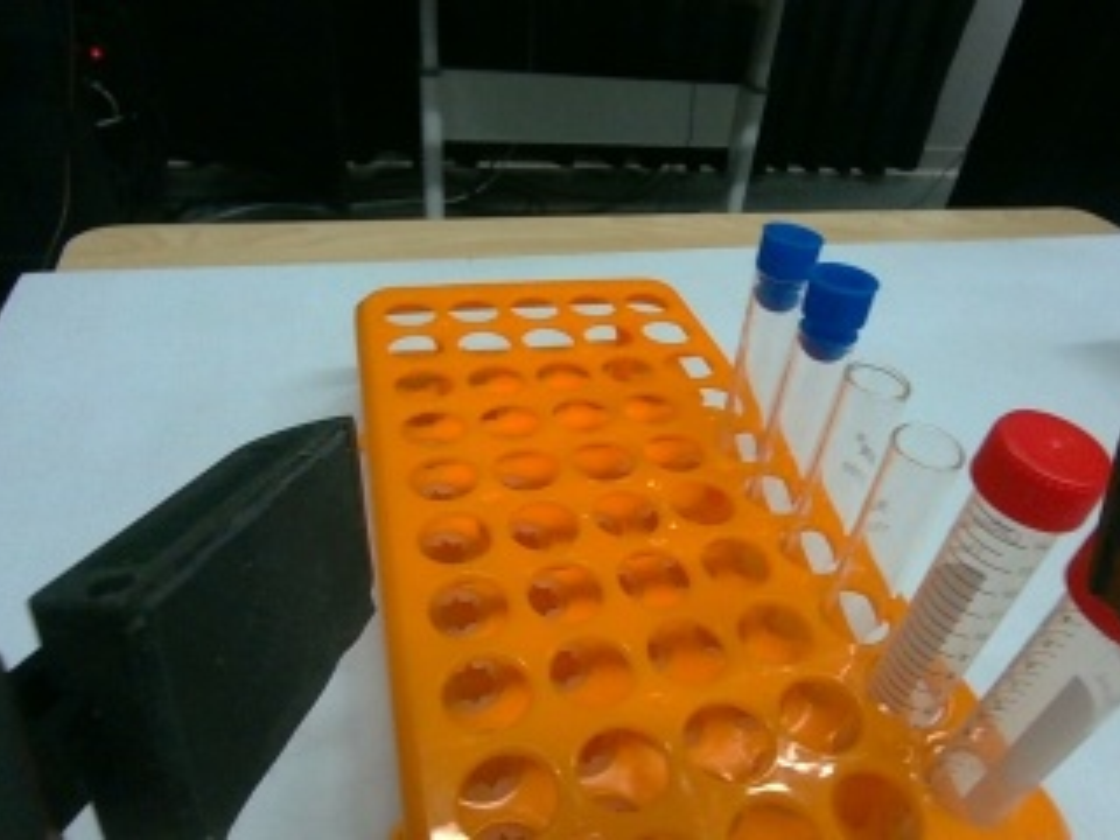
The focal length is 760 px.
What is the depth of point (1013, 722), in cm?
13.7
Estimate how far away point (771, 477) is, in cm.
22.0
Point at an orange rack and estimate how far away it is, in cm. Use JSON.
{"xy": [628, 673], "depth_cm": 16.8}
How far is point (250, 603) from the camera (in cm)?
6.7
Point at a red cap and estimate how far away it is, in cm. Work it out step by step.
Location: (1041, 463)
Edge pixels: (1016, 519), (1064, 422)
Size in pixels = sqrt((1064 - 1016)^2 + (519 - 422)^2) = 108 px
True size: about 1.9 cm
Depth = focal length * true size / size in pixels = 760 * 1.9 / 108 = 13.4 cm
